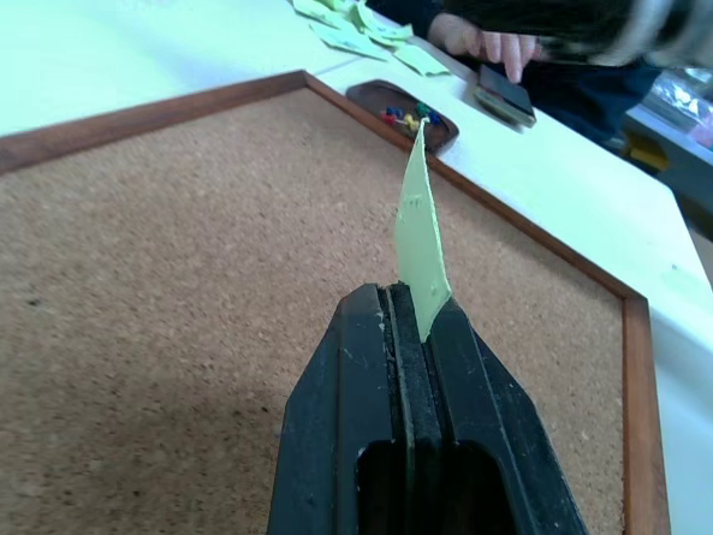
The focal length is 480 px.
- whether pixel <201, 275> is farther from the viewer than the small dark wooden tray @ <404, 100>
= No
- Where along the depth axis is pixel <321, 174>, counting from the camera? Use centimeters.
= 27.4
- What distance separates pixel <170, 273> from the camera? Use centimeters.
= 17.7
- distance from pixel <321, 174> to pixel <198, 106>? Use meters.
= 0.081
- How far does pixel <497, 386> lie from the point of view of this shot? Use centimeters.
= 6.7
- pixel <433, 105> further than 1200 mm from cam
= No
